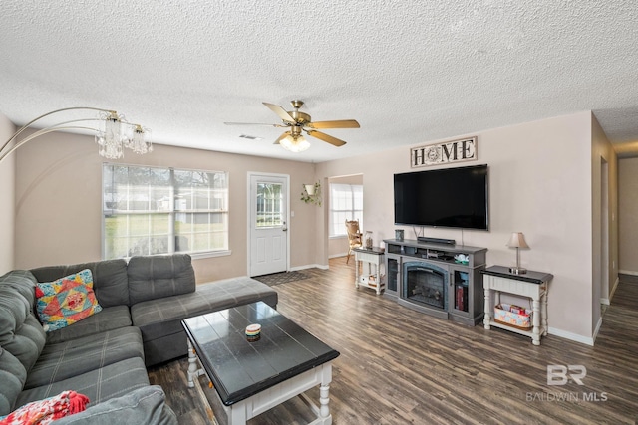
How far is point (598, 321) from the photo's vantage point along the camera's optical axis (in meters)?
3.14

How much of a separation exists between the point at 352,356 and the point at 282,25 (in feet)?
8.99

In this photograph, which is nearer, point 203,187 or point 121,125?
point 121,125

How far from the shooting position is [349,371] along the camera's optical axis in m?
2.38

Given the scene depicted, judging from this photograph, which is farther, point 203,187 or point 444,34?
point 203,187

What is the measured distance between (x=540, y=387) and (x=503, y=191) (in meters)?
2.19

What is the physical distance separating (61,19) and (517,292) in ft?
14.3

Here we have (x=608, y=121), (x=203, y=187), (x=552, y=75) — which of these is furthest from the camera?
(x=203, y=187)

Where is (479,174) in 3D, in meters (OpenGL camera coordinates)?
(2.10, 0.49, -3.55)

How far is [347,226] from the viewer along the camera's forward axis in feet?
22.4

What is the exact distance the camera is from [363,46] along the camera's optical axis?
68.3 inches

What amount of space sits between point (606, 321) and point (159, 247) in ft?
20.7

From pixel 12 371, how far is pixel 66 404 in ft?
2.15

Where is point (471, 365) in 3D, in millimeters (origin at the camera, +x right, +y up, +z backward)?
(1368, -1382, -2451)

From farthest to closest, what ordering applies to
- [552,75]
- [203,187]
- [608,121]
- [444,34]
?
1. [203,187]
2. [608,121]
3. [552,75]
4. [444,34]

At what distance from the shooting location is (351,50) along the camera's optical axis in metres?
1.78

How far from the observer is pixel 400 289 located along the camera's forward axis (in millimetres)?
4082

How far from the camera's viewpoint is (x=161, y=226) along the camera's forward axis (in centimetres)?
454

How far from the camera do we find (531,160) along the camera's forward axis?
3.23 m

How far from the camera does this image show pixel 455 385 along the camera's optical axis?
2176 mm

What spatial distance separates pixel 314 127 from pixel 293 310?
257cm

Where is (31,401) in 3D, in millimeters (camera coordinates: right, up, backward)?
(-1448, -953, -1371)
